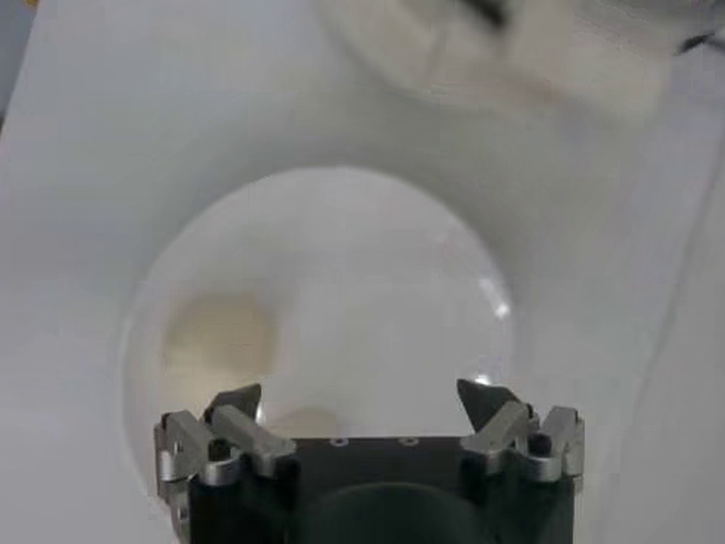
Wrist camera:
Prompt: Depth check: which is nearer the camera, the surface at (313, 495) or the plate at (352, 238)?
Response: the surface at (313, 495)

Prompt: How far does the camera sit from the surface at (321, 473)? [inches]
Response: ~5.8 inches

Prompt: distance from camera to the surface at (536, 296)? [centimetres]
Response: ~44.6 centimetres

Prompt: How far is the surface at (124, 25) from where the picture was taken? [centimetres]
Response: ~32.6 centimetres

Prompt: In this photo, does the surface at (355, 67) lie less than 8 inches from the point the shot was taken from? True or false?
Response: false

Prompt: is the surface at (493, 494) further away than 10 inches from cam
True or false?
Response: false

